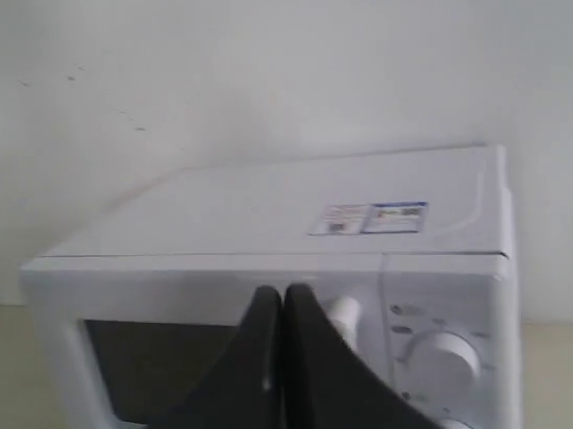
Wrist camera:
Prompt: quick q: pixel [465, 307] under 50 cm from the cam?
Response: Yes.

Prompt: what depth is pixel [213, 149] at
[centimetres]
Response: Somewhere near 73.5 cm.

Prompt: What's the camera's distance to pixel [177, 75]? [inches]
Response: It's about 27.7 in away.

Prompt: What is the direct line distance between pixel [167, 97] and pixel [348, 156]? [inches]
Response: I'd say 10.7 in.

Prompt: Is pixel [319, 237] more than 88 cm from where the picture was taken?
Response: No.

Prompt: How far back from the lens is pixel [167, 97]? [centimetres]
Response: It's about 72.3 cm away.

